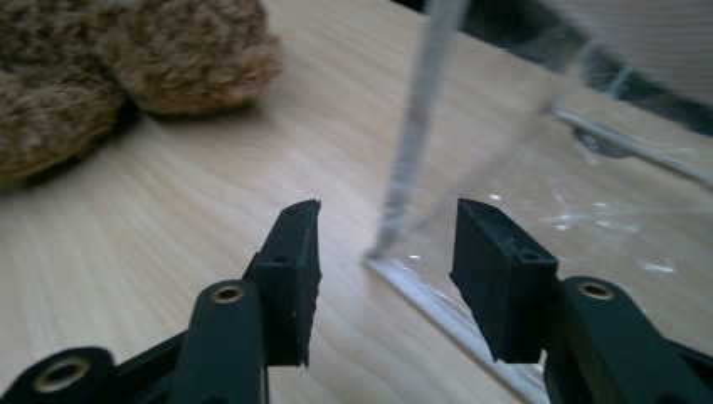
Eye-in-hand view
Prompt: Compute the depth of the point at <515, 110> in camera coordinates. Measure in meters. No need to be exact.
Response: 0.33

Prompt: delta depth the point at <512, 68> vs the point at <162, 88> (meters)? No need to be exact.
Response: 0.15

Prompt: Find the real distance, not the image one, between the point at <512, 68> and the point at <569, 303>. Measure in meters. No need to be exact.
Response: 0.38

